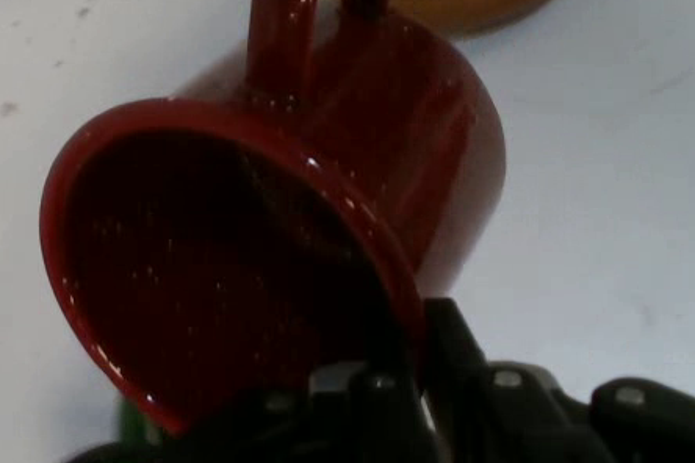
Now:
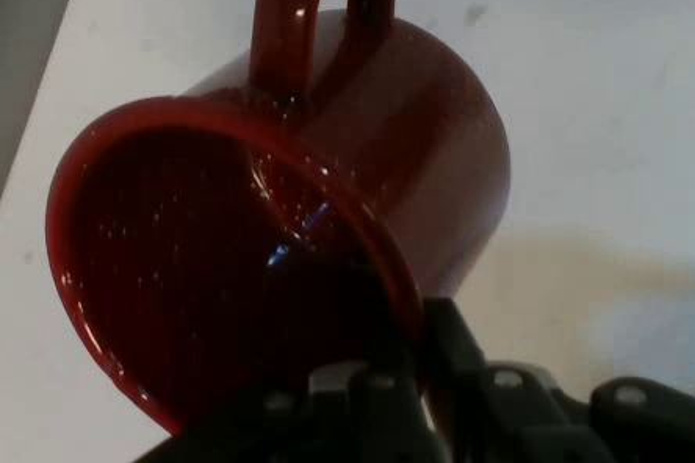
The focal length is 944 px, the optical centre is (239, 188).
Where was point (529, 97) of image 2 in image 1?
[39, 176]
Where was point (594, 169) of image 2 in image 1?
hidden
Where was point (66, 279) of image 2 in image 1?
moved
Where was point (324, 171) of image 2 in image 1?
moved
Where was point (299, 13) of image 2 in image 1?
moved
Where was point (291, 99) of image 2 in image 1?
moved
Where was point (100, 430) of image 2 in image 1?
out of view
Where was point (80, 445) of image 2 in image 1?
out of view
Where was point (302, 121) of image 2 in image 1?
moved
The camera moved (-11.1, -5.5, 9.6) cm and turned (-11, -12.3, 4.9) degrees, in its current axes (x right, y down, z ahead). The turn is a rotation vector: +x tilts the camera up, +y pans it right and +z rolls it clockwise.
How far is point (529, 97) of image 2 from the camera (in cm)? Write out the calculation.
In image 1: (39, 176)
Lens distortion: small
With the camera's turn undone = (39, 176) rotated by (11, 12.3, -4.9) degrees = (235, 2)
Parallax in x = 235 − 529 = -294 px
Pixels from centre = 235 − 239 = -4 px
Depth = (focal length × move right − pixels from centre × move ahead) / parallax = (944 × (-11.1) − (-4) × 9.6) / (-294) = (-10478.4 − (-38.4)) / (-294) = -10440 / (-294) = 35.5 cm
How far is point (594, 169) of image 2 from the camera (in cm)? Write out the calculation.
In image 1: hidden, so can't triangulate
Depth by eye ≈ 34.7 cm
